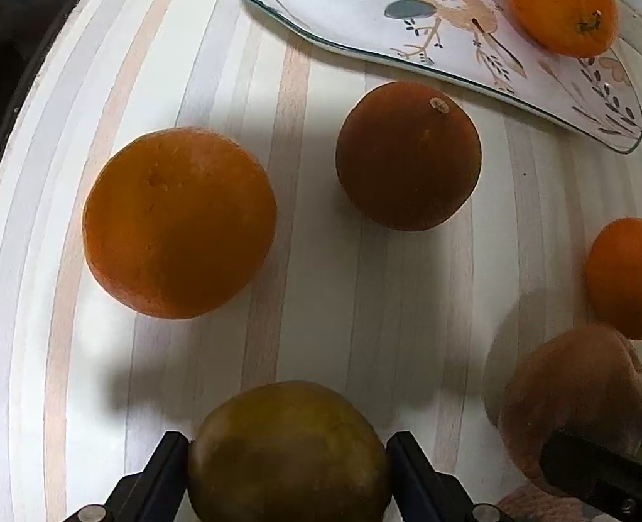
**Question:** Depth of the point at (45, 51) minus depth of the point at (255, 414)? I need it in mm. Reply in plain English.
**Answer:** 73 mm behind.

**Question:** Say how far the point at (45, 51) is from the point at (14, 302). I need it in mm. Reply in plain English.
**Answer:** About 156 mm.

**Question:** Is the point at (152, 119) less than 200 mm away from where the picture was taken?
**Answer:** yep

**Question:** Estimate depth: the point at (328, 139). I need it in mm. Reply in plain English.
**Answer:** 170 mm from the camera.

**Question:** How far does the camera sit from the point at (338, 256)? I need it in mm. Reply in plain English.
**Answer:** Around 158 mm.

